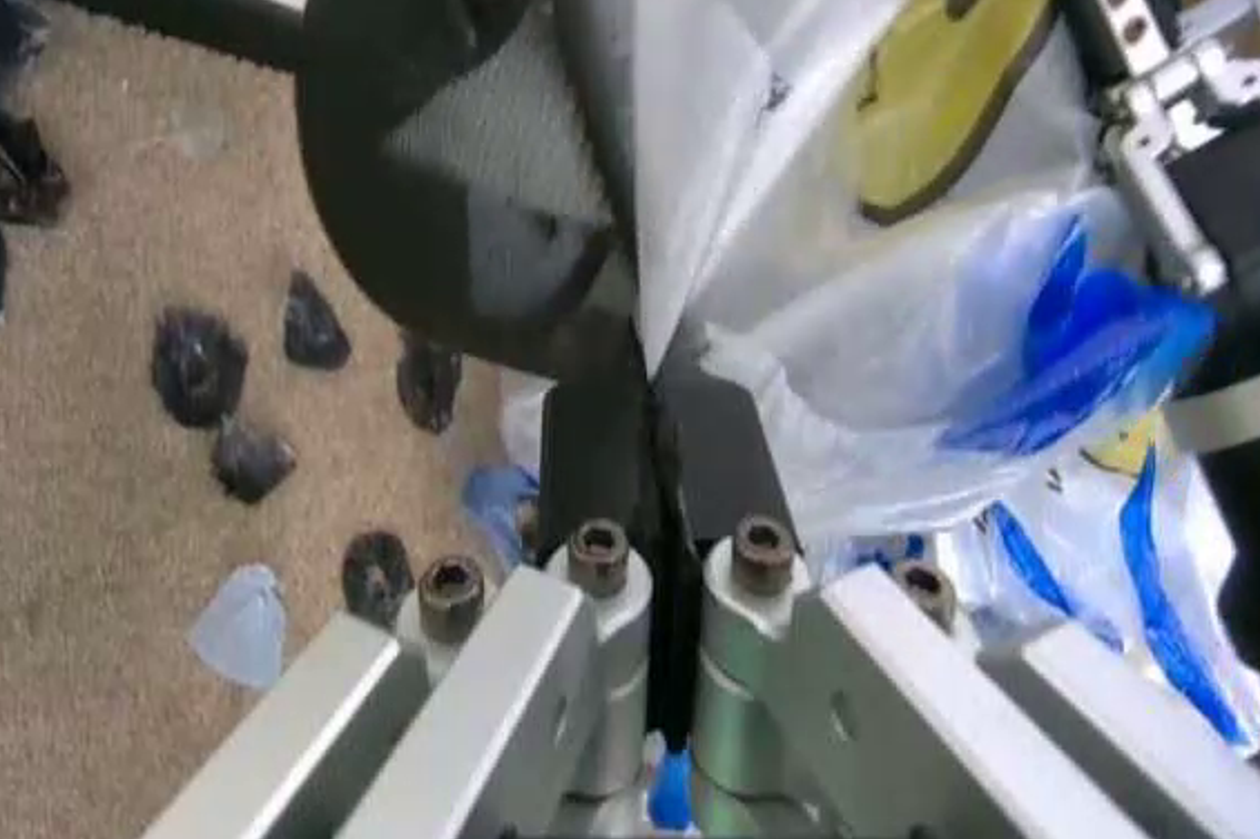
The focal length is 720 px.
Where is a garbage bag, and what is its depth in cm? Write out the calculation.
Position in the image: (241, 630)
Edges: (196, 620), (284, 629)
Span in the image = sqrt((284 - 196)**2 + (629 - 620)**2) = 88 px
True span ~ 5.0 cm
Distance = focal length * true span / span in the image = 720 * 5.0 / 88 = 40.9 cm
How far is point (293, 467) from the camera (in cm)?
47.8
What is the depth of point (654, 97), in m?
0.13
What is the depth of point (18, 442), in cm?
37.3
